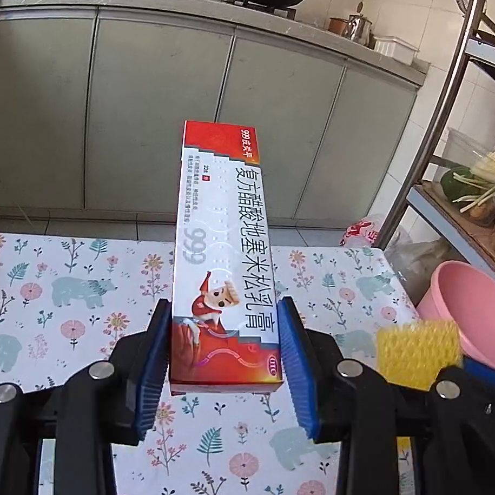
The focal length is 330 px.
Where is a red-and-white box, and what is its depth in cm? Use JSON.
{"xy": [223, 257], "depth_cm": 13.0}
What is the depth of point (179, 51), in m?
0.844
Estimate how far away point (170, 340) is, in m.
0.105
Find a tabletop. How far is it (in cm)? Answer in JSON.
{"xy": [56, 289], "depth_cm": 29.2}
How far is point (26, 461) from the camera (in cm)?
4.9
